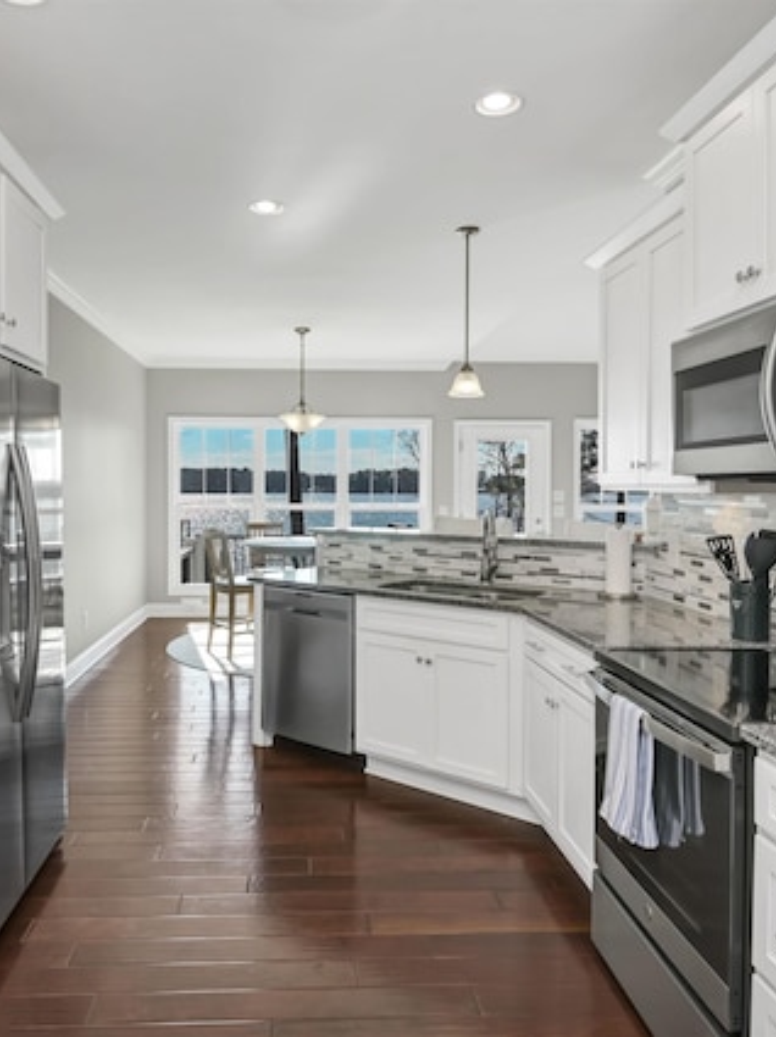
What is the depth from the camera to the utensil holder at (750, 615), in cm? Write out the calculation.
Opposite edges: (750, 580), (750, 643)
Real size across the line of sight ≈ 18.5 cm
Apparent size = 643 - 580 = 63 px
Focal length ≈ 860 px
Distance from the camera = focal length · real size / apparent size = 860 · 18.5 / 63 = 252.5 cm
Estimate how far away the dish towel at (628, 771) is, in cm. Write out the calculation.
Opposite edges: (623, 696), (629, 843)
Real size across the line of sight ≈ 35.6 cm
Apparent size = √((629 - 623)² + (843 - 696)²) = 147 px
Distance from the camera = focal length · real size / apparent size = 860 · 35.6 / 147 = 208.3 cm
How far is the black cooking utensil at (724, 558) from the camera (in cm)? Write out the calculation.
Opposite edges: (720, 534), (729, 581)
Real size across the line of sight ≈ 14.9 cm
Apparent size = √((729 - 720)² + (581 - 534)²) = 48 px
Distance from the camera = focal length · real size / apparent size = 860 · 14.9 / 48 = 267.0 cm
